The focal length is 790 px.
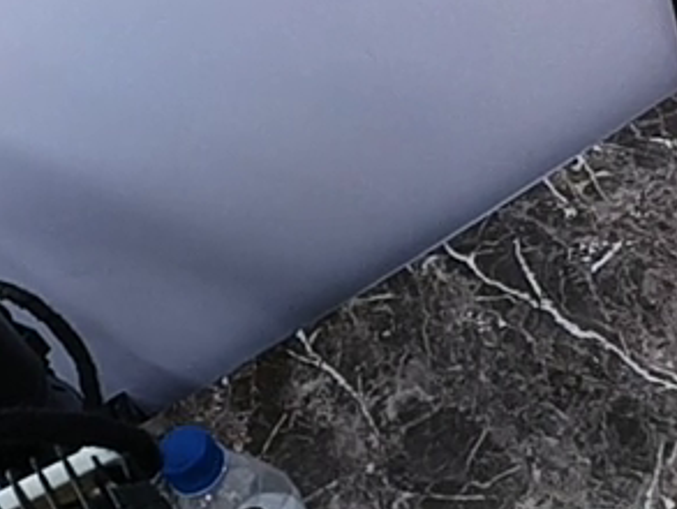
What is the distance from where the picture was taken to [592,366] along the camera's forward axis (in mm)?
583

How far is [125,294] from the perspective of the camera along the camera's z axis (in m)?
0.713

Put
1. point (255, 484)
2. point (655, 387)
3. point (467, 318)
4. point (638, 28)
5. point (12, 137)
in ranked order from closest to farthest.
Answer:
point (255, 484), point (655, 387), point (12, 137), point (467, 318), point (638, 28)

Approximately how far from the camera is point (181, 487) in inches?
14.07

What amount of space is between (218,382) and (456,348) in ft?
0.766

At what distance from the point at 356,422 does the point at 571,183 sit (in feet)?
1.000

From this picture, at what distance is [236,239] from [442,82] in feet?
0.787

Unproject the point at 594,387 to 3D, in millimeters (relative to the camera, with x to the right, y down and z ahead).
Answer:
(192, 98, 567)

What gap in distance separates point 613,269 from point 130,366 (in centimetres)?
45.9

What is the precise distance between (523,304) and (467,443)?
0.137 meters

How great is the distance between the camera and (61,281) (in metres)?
0.683

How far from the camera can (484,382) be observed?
61.5 cm

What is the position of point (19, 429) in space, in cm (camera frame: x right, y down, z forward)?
(-6.2, 3.4, 14.3)

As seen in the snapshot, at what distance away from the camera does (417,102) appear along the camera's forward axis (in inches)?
28.48

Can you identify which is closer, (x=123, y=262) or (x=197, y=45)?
(x=197, y=45)

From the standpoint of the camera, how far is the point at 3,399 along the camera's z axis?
0.218 metres

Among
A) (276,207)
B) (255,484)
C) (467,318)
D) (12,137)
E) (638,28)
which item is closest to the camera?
(255,484)

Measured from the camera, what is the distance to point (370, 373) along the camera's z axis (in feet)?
2.207

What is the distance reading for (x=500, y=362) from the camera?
623mm

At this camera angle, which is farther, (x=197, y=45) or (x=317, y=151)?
(x=317, y=151)

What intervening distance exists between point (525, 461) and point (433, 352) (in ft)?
0.465

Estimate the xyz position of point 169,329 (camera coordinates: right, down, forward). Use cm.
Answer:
(-16.2, 7.2, 74.8)
